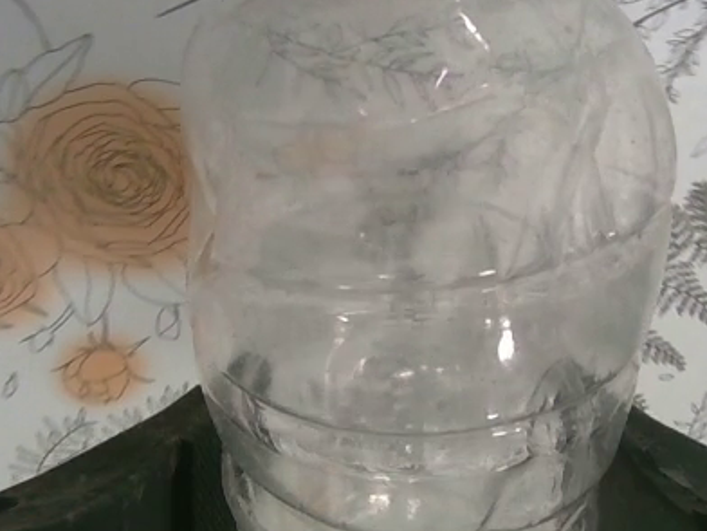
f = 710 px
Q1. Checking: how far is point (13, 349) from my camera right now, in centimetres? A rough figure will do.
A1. About 18cm.

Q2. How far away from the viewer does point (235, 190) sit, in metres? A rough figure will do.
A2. I'd estimate 0.15m.

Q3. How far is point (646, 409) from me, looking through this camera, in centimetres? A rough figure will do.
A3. 22cm, roughly.

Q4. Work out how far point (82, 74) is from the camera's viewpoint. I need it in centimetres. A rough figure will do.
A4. 14cm, roughly.

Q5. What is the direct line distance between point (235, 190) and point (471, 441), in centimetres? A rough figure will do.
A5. Just about 7cm.

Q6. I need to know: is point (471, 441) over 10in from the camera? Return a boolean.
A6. False

